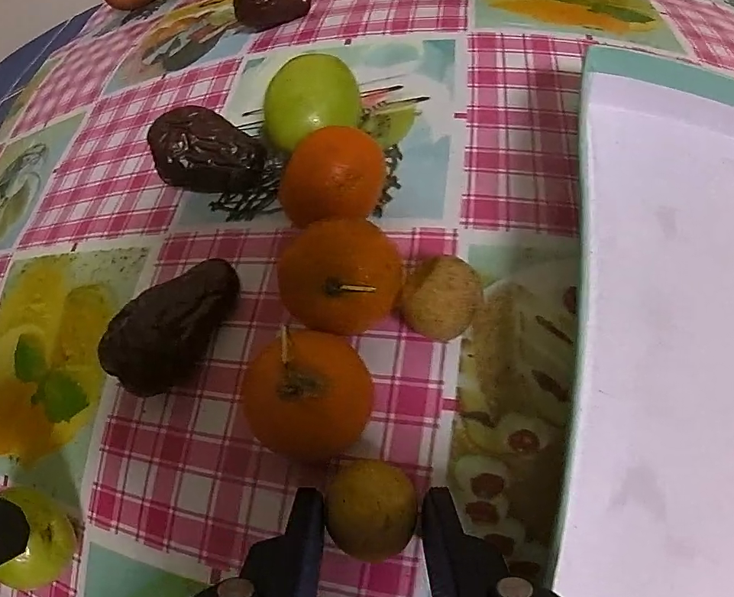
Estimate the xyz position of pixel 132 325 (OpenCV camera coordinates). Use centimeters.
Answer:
(-7.4, 0.6, 13.4)

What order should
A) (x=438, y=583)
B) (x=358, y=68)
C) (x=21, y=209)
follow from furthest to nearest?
(x=21, y=209) → (x=358, y=68) → (x=438, y=583)

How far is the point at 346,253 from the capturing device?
128 mm

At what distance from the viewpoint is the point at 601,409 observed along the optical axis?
118mm

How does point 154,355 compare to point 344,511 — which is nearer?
point 344,511

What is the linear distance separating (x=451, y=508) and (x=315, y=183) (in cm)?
10.0

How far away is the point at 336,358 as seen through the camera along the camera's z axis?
0.118 meters

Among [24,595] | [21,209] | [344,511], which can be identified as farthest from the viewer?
[21,209]

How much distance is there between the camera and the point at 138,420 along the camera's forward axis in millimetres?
150

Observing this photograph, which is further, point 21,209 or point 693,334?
point 21,209

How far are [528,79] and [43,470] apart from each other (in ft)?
0.872

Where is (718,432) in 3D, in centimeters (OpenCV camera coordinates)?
(10.5, 3.4, 10.6)

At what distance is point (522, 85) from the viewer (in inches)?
7.32

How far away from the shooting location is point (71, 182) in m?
0.232

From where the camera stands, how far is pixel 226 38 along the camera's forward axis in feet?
0.837

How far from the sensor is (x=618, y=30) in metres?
0.193

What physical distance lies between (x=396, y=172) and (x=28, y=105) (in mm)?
368

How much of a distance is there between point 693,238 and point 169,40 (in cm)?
33.3

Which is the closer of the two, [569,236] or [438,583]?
[438,583]

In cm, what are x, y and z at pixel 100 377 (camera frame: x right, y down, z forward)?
(-10.6, 2.8, 16.2)

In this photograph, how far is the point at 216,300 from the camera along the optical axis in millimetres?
148

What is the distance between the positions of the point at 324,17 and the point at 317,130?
0.464ft

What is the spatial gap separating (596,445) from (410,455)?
2.10 inches
